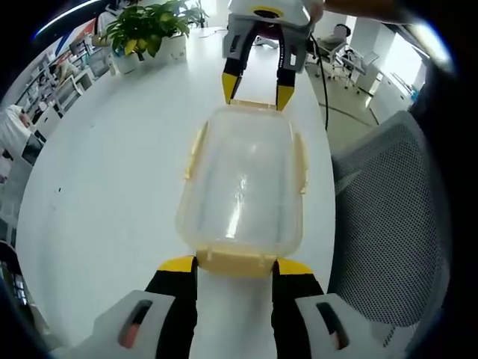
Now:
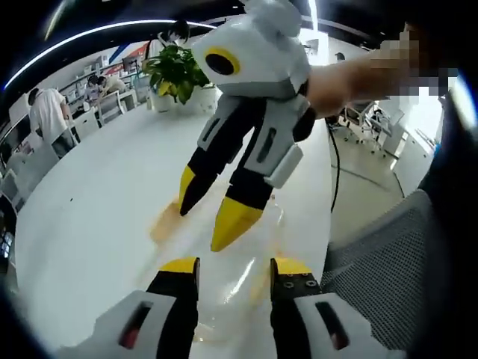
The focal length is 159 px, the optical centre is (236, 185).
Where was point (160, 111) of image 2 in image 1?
[126, 72]
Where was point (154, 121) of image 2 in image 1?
[122, 84]
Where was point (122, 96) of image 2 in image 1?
[77, 78]
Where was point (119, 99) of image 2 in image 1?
[75, 83]
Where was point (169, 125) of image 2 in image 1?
[142, 80]
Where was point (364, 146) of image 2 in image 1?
[336, 82]
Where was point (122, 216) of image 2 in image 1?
[121, 177]
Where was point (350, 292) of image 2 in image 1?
[363, 197]
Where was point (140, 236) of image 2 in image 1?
[149, 188]
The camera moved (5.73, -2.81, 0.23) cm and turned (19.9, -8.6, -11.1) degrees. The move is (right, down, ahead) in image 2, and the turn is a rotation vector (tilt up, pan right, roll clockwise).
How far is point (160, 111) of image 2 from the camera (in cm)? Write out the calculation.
Same point in image 1: (126, 72)
Lens distortion: too large to triangulate
Estimated depth ≈ 69.1 cm
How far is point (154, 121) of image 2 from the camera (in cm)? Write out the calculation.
Same point in image 1: (122, 84)
Lens distortion: too large to triangulate
Estimated depth ≈ 59.3 cm
